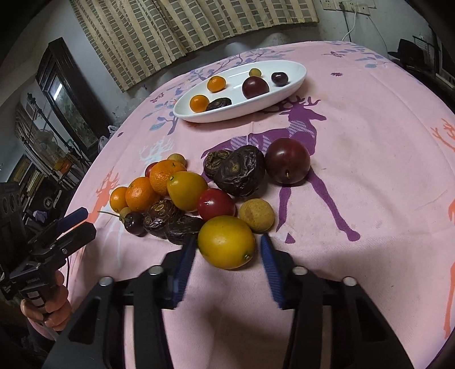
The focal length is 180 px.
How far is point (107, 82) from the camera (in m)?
1.008
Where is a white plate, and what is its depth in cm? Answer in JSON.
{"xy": [234, 76], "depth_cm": 34.8}
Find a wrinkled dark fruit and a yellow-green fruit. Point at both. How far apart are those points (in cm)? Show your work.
Wrinkled dark fruit: pixel (239, 176), depth ~ 13.5 cm
Yellow-green fruit: pixel (256, 213), depth ~ 12.1 cm
Gap across the image ~ 3.0 cm
Depth gap = 13.5 - 12.1 = 1.4 cm
Straight-line distance = sqrt(gap across the image**2 + depth gap**2) = sqrt(3.0**2 + 1.4**2) = 3.3 cm
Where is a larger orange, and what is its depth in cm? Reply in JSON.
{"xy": [163, 169], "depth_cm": 17.6}
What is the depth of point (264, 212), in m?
0.121
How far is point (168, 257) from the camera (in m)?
0.090
